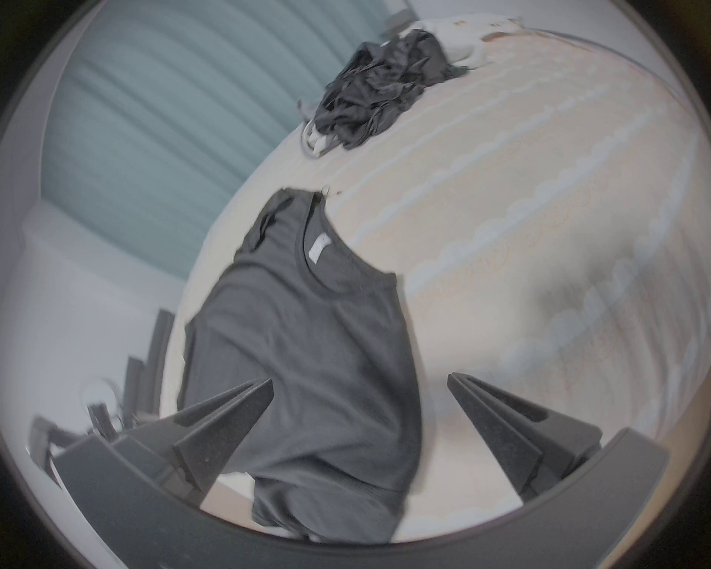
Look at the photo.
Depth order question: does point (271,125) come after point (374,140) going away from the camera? yep
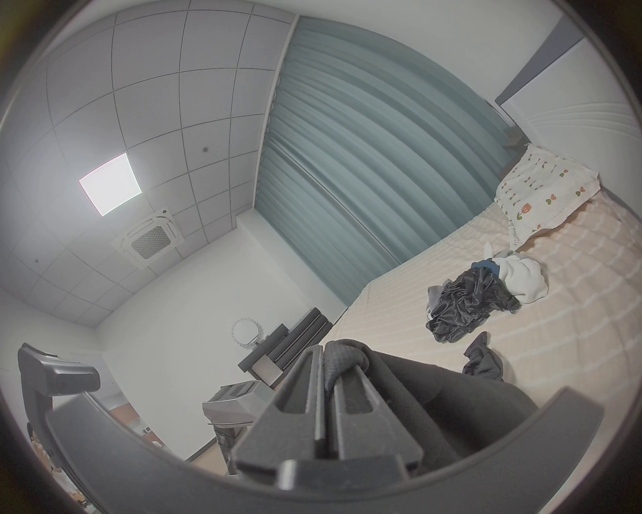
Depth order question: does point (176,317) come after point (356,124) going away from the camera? yep
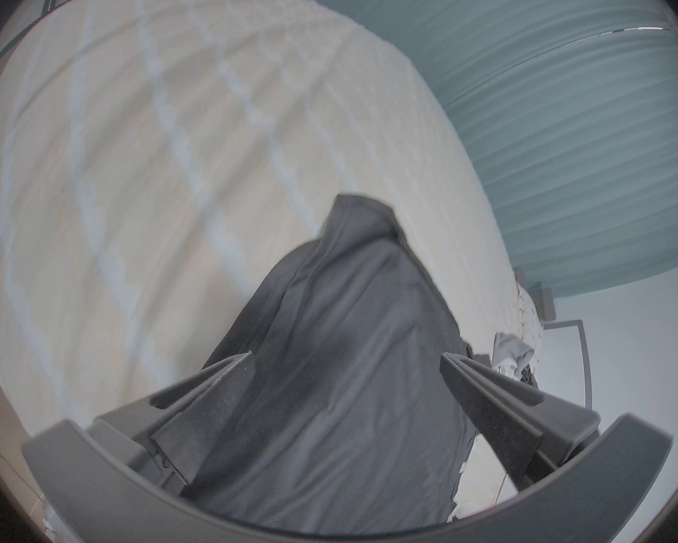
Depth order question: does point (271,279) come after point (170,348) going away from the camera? yep
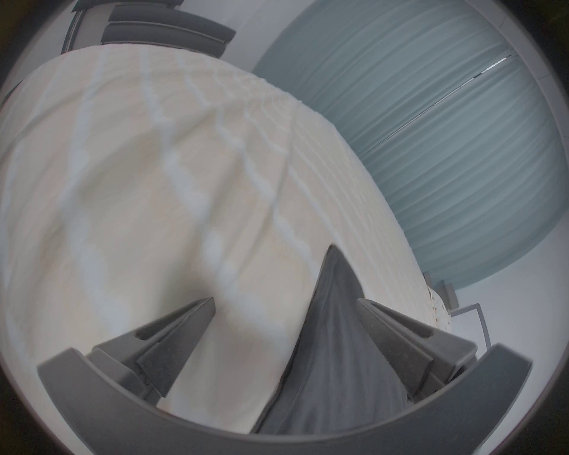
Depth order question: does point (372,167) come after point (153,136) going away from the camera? yep
